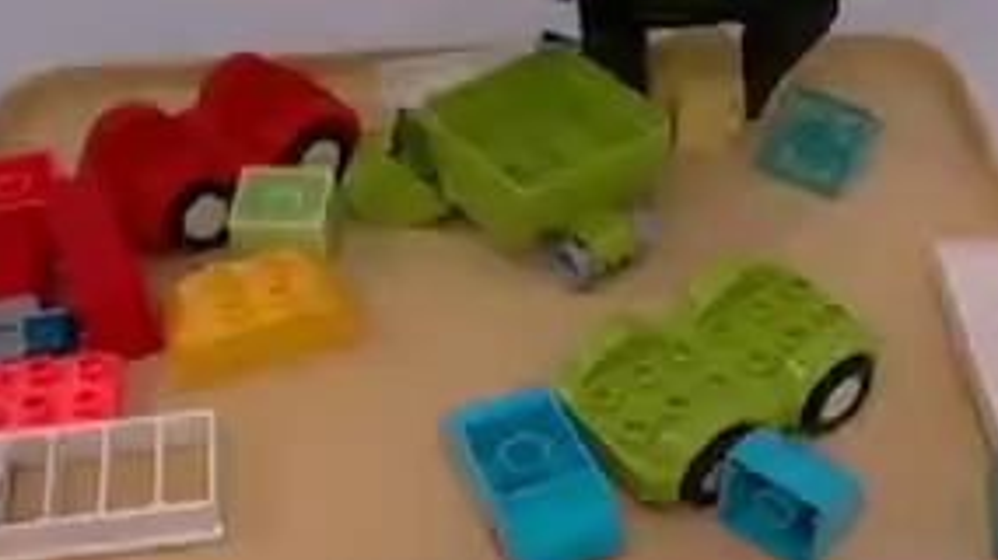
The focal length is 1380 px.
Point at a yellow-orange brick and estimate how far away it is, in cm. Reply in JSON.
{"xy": [267, 316], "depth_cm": 43.7}
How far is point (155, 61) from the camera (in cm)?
54.9
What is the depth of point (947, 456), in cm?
41.7
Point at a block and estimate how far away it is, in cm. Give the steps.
Location: (530, 484)
Opposite edges: (477, 512), (589, 453)
Apparent size = sqrt((589 - 477)^2 + (512 - 453)^2) = 127 px
Actual size: about 3.7 cm
Depth = focal length * actual size / apparent size = 1380 * 3.7 / 127 = 40.2 cm
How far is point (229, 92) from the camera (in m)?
0.501
